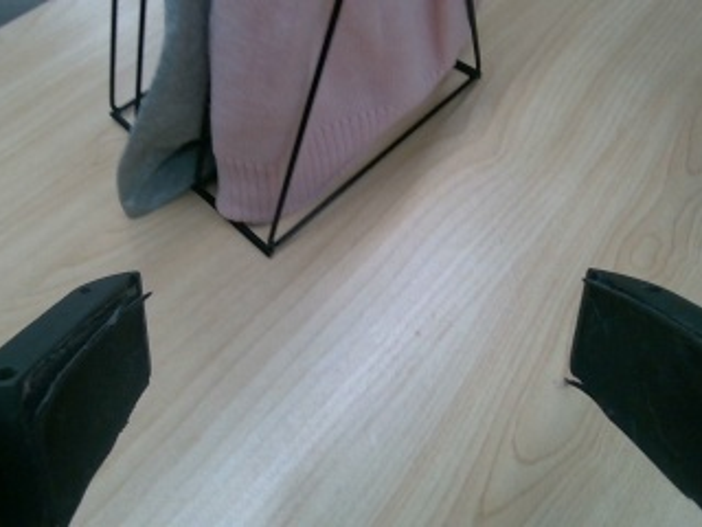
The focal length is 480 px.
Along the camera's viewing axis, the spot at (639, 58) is 336 millimeters out.
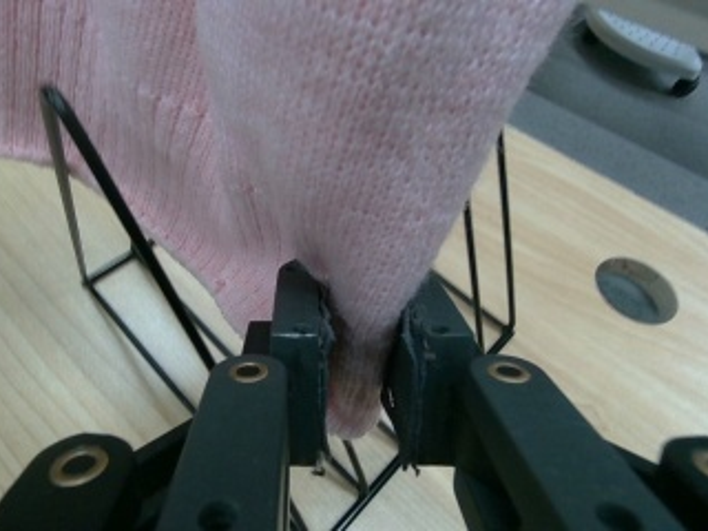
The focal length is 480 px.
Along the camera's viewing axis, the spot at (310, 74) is 68 millimeters out.
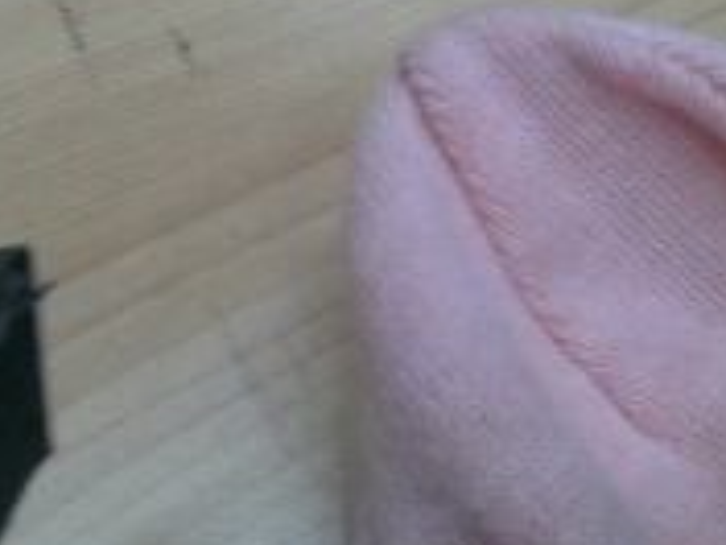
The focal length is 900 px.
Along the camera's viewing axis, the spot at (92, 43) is 195 millimeters out.
